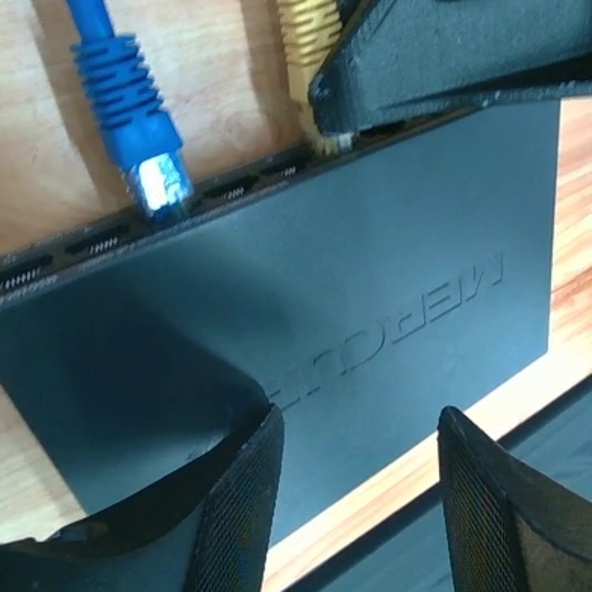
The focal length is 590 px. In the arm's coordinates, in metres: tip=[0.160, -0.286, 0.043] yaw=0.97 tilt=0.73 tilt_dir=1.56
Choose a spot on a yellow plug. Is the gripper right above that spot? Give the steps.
Yellow plug: at (309, 6)
Where the gripper would land: (326, 397)
Gap right in the image ≈ 0.004 m
Gap up in the image ≈ 0.093 m
Image right, in the arm's axes = (cos(yaw), sin(yaw)) = (cos(0.97), sin(0.97)) = (0.565, 0.825)
Image up, in the arm's axes = (-sin(yaw), cos(yaw)) = (-0.825, 0.565)
Move = gap right × image right + gap up × image up = 0.004 × (0.565, 0.825) + 0.093 × (-0.825, 0.565) = (-0.074, 0.056) m
Target = tip + move = (0.160, -0.286) + (-0.074, 0.056) = (0.086, -0.230) m
Distance to move = √((-0.074)² + 0.056²) = 0.093 m
Lined up (within 0.02 m)? 0.093 ≥ 0.02, so no
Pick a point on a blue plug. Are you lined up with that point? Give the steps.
Blue plug: at (141, 138)
Where the gripper would land: (326, 397)
Gap right in the image ≈ -0.037 m
Gap up in the image ≈ 0.069 m
Image right, in the arm's axes = (cos(yaw), sin(yaw)) = (cos(0.97), sin(0.97)) = (0.565, 0.825)
Image up, in the arm's axes = (-sin(yaw), cos(yaw)) = (-0.825, 0.565)
Move = gap right × image right + gap up × image up = -0.037 × (0.565, 0.825) + 0.069 × (-0.825, 0.565) = (-0.078, 0.008) m
Target = tip + move = (0.160, -0.286) + (-0.078, 0.008) = (0.082, -0.278) m
Distance to move = √((-0.078)² + 0.008²) = 0.078 m
Lined up (within 0.02 m)? 0.078 ≥ 0.02, so no
